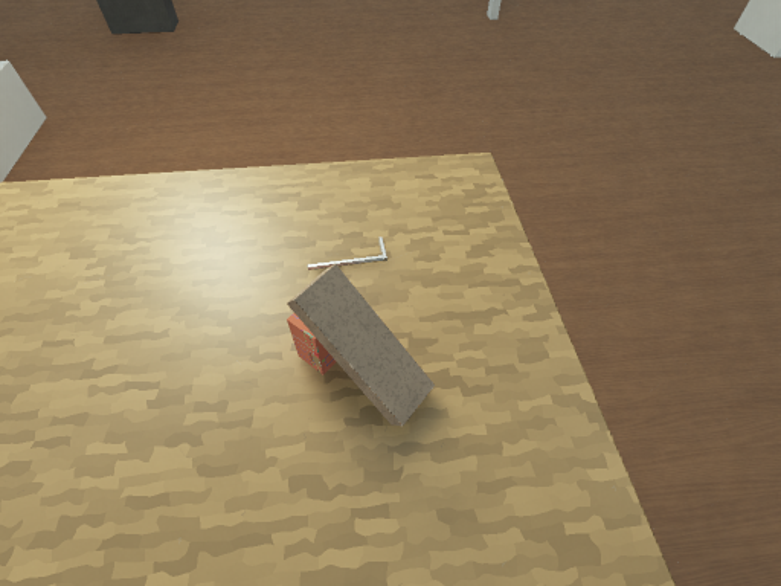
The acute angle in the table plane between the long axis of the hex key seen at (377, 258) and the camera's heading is 79 degrees.
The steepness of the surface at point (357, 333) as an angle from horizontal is 38 degrees.
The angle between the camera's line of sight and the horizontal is 52 degrees.
